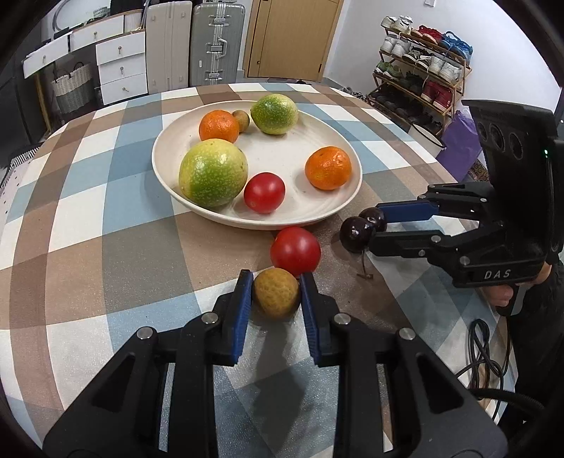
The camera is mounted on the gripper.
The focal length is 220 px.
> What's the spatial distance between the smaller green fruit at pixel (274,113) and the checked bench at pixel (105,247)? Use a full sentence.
Between the smaller green fruit at pixel (274,113) and the checked bench at pixel (105,247), the distance is 9.7 inches.
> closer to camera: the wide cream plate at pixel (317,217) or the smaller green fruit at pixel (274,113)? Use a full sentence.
Of the smaller green fruit at pixel (274,113) and the wide cream plate at pixel (317,217), the one nearer the lens is the wide cream plate.
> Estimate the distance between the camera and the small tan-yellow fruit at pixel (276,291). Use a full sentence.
By my estimate, the small tan-yellow fruit at pixel (276,291) is 4.3 inches from the camera.
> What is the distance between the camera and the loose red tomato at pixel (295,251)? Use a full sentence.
The estimated depth of the loose red tomato at pixel (295,251) from the camera is 5.8 inches.
